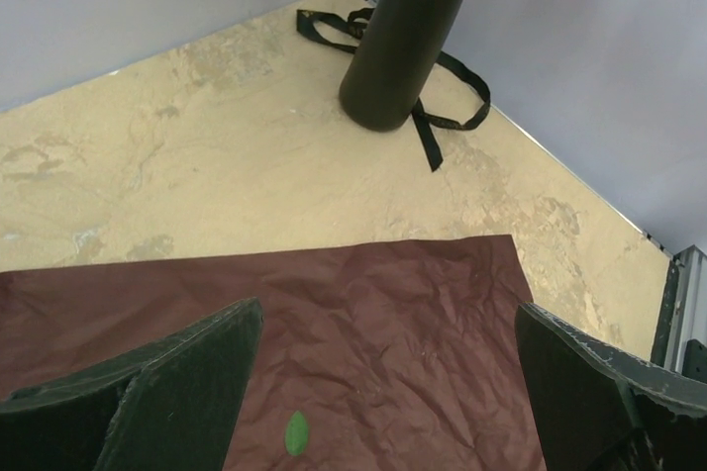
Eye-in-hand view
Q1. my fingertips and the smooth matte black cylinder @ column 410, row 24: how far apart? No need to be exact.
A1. 39 cm.

